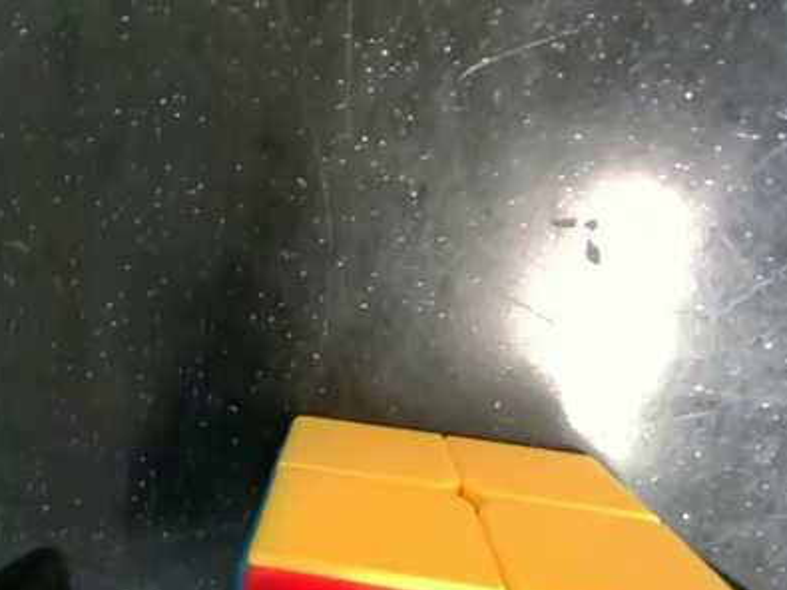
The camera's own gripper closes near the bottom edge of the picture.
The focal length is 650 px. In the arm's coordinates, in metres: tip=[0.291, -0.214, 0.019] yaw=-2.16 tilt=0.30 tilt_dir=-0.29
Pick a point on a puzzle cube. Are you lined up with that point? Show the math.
Puzzle cube: at (469, 529)
Where the gripper would land: (305, 565)
Offset right in the picture ~ 0.021 m
Offset up in the picture ~ 0.016 m
Picture right, in the arm's axes = (cos(yaw), sin(yaw)) = (cos(-2.16), sin(-2.16)) = (-0.556, -0.831)
Picture up, in the arm's axes = (-sin(yaw), cos(yaw)) = (0.831, -0.556)
Move = offset right * picture right + offset up * picture up = 0.021 * (-0.556, -0.831) + 0.016 * (0.831, -0.556) = (0.002, -0.026) m
New position = tip + move = (0.291, -0.214) + (0.002, -0.026) = (0.293, -0.240) m
Distance to move = sqrt(0.002**2 + (-0.026)**2) = 0.026 m
Lined up (within 0.02 m)? 0.026 >= 0.02, so no
